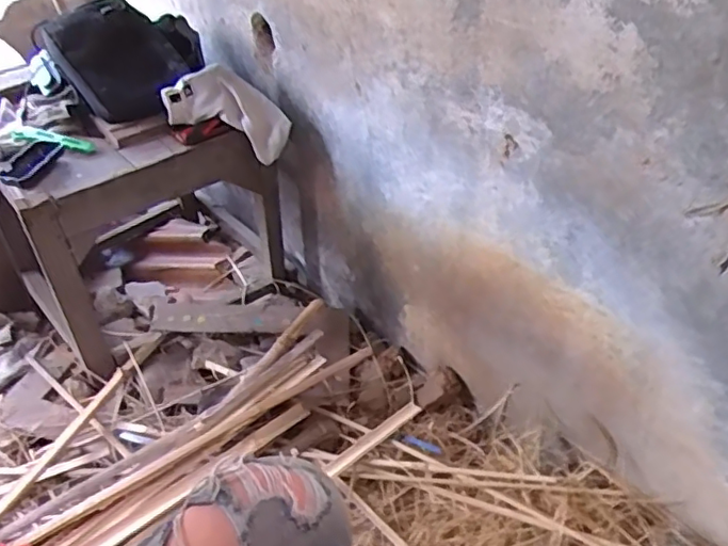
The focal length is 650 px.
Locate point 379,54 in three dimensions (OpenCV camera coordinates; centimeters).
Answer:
(2.1, -29.4, 87.6)

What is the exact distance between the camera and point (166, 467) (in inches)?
38.99

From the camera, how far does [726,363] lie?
718 millimetres

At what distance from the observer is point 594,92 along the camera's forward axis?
0.68 m

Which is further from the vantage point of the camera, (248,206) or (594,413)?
(248,206)

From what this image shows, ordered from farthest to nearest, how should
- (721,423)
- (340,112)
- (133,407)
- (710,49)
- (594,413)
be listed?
(133,407) > (340,112) > (594,413) > (721,423) > (710,49)

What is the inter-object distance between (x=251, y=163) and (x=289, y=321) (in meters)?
0.34

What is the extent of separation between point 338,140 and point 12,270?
786mm

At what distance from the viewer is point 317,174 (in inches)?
49.41

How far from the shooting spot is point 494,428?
41.71 inches

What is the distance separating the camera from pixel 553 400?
3.184 feet

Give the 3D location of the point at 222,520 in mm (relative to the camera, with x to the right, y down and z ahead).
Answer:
(-94, 164, 428)

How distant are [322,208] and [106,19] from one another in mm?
499

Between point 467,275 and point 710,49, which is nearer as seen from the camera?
point 710,49

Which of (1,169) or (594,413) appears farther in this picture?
(1,169)

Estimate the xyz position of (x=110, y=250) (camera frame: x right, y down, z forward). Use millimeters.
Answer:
(-599, -54, 1520)

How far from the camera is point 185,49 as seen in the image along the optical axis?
119.7cm

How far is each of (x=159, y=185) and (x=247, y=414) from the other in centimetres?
39.4

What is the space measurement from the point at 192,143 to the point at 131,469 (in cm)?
53.0

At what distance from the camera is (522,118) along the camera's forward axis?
0.77m

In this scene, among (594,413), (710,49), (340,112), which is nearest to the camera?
(710,49)

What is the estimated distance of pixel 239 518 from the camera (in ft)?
1.41

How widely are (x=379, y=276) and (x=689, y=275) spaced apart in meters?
0.57
